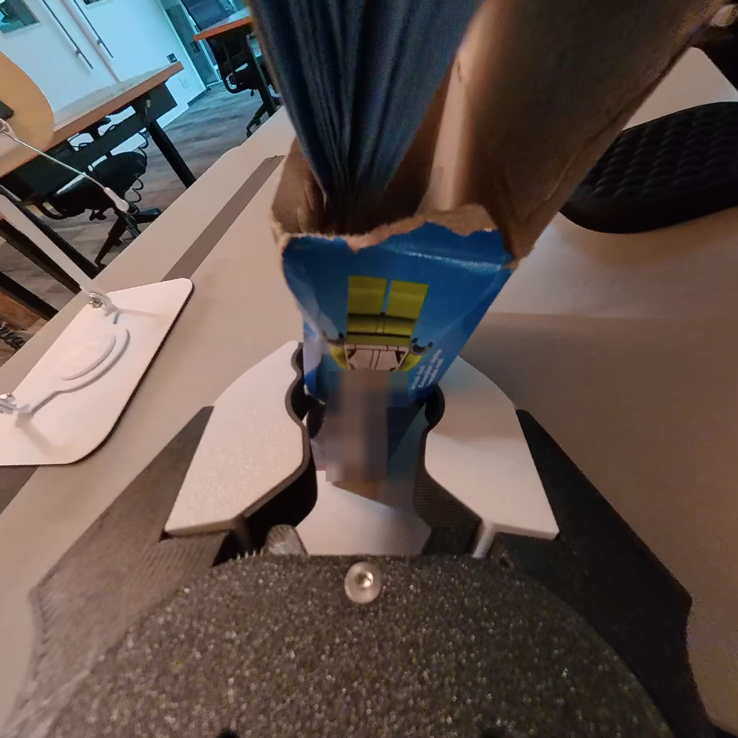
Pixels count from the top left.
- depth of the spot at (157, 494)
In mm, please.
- Approximately 65 millimetres.
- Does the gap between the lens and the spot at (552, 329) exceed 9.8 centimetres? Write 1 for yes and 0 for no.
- 1
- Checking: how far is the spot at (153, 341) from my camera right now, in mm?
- Approximately 318 millimetres.
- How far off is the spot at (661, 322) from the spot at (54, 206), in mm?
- Approximately 2699 millimetres.
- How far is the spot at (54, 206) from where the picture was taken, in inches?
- Approximately 70.0 inches.
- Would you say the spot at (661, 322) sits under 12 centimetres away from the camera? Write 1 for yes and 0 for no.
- 0
